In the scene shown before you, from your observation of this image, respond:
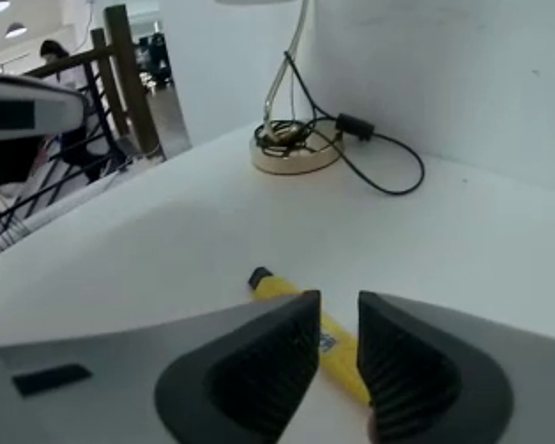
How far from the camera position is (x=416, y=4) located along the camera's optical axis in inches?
9.13

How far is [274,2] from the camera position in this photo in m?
0.225

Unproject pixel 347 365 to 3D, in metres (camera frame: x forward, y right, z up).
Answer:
(0.171, 0.042, -0.097)

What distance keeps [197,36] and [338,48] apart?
0.509 m

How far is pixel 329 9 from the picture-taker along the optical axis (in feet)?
1.070

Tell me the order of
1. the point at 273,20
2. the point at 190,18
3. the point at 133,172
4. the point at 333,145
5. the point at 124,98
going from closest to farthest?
the point at 333,145 → the point at 273,20 → the point at 190,18 → the point at 124,98 → the point at 133,172

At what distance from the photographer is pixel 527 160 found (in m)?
0.238

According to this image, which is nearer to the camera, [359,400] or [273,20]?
[359,400]

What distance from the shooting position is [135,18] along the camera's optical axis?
415.3cm

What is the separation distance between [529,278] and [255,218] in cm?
28.9

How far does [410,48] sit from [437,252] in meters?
0.266

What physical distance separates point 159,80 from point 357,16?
523.4cm

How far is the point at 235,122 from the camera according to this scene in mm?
722

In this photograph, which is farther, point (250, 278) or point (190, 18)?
point (190, 18)

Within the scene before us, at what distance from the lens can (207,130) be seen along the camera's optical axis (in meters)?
0.891

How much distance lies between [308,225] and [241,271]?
3.36 inches

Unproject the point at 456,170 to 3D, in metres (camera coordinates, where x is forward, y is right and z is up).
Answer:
(0.303, 0.240, 0.062)

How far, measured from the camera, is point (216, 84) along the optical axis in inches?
27.42

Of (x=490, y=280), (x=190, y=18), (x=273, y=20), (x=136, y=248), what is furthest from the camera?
(x=190, y=18)

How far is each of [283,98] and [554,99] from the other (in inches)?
18.50

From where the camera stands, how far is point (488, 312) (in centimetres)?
17.2

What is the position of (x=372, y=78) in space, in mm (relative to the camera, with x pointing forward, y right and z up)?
(343, 137, 213)

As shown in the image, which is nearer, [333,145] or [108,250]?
[108,250]
